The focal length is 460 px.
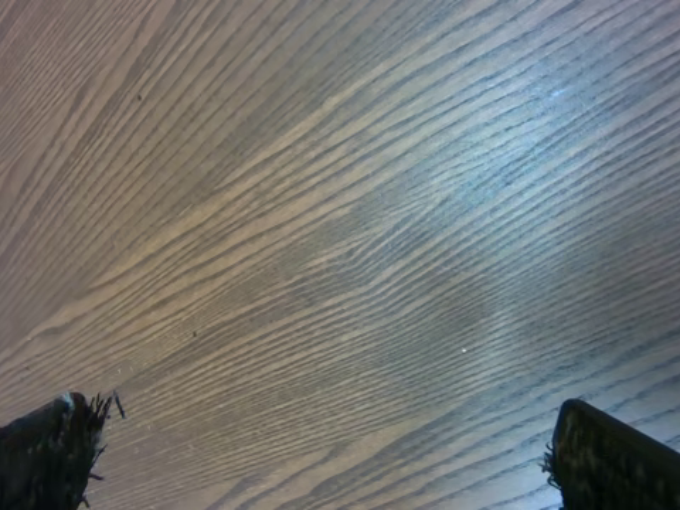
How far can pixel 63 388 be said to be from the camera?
355 mm

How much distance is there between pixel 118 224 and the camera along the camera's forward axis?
1.017 ft

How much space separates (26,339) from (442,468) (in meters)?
0.340

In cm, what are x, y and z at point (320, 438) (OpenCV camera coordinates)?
(-1.1, 10.3, 25.9)

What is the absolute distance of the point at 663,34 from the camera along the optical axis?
174mm

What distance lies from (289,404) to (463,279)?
12.5 centimetres

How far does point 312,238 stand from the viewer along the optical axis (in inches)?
9.75

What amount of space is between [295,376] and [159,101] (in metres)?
0.188

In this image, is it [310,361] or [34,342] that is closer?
[310,361]

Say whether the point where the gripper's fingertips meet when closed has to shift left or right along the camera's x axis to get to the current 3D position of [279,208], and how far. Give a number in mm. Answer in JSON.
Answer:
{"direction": "left", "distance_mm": 32}

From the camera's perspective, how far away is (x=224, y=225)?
10.69 inches

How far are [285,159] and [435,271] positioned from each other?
10.0 centimetres

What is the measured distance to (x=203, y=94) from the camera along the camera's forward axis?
268 millimetres

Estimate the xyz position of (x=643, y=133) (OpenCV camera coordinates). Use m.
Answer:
(0.119, -0.048, 0.181)

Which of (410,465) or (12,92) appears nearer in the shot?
(410,465)

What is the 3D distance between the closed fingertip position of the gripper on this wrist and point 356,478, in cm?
18.0

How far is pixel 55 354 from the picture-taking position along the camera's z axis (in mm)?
354

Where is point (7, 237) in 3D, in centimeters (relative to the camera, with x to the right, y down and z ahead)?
(-27.0, -1.4, 36.6)

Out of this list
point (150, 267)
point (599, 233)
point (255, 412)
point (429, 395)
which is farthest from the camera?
point (150, 267)

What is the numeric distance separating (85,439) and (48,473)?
1.2 centimetres

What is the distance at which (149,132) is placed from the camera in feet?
0.950

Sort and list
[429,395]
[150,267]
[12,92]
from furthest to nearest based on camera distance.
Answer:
[12,92], [150,267], [429,395]

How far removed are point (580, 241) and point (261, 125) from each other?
17.0cm

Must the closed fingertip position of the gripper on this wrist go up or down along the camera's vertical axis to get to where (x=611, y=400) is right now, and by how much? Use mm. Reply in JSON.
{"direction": "down", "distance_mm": 27}

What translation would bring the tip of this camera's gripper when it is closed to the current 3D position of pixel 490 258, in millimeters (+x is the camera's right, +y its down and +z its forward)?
(70, -33, 115)

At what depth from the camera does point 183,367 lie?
0.298 meters

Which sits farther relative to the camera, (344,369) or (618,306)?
(344,369)
